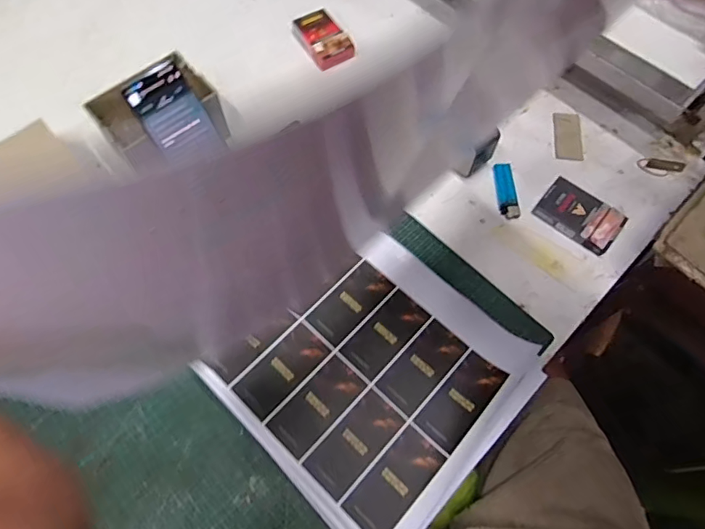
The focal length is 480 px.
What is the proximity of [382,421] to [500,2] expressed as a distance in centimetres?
56.2

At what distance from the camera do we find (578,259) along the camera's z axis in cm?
61.2

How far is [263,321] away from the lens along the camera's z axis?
51.2 centimetres

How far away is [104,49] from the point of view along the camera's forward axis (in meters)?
0.79

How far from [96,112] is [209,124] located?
0.15m

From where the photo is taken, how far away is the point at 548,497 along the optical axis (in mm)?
583

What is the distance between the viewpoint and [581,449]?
598mm

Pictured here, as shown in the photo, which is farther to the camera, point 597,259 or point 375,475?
point 597,259

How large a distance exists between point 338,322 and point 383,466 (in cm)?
14.7

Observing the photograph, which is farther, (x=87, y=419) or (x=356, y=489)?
(x=87, y=419)

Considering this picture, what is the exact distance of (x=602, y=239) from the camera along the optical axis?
1.970 ft

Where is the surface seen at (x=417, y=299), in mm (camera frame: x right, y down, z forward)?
(72, 38, 526)

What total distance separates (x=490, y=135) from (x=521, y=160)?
6.6cm

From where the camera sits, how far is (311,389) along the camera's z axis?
48.2cm

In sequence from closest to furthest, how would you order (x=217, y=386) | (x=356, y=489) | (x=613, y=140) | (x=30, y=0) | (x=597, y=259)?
(x=356, y=489) < (x=217, y=386) < (x=597, y=259) < (x=613, y=140) < (x=30, y=0)

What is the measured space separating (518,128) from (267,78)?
1.259 feet

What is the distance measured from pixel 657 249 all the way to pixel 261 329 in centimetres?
43.7

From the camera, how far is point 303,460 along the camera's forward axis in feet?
1.49

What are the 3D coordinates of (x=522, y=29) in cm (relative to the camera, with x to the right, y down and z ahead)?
(22.8, -31.6, 64.1)

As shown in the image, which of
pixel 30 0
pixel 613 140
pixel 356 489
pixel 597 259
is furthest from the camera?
pixel 30 0

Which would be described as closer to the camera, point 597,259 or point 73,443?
point 73,443

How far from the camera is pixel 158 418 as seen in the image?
0.53 meters

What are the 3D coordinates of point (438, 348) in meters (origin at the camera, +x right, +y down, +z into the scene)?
(0.090, 0.087, 0.500)
